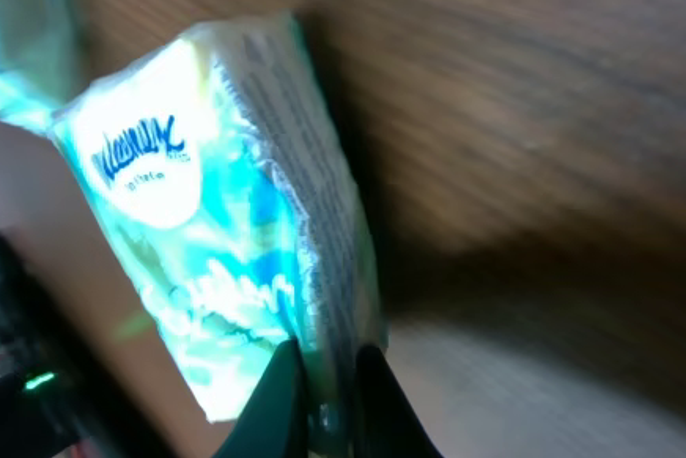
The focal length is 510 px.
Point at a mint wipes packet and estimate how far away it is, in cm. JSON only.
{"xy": [195, 140], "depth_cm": 7.6}
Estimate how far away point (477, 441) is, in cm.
10.4
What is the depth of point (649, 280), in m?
0.068
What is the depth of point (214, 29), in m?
0.072
